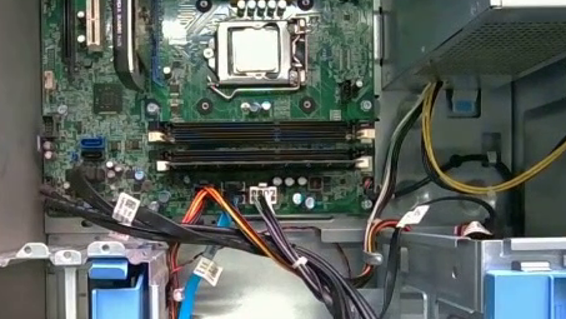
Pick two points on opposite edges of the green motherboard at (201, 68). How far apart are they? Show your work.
Real span ~ 24.4 cm
Opposite edges: (44, 68), (372, 68)
Apparent span = 372 - 44 = 328 px
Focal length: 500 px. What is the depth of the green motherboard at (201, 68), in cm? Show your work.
Distance from the camera = focal length * real span / apparent span = 500 * 24.4 / 328 = 37.2 cm
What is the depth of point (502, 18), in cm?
23.5
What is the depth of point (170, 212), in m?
0.368
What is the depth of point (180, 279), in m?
0.346
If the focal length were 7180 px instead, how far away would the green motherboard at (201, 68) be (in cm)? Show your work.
Distance from the camera = focal length * real span / apparent span = 7180 * 24.4 / 328 = 534.1 cm
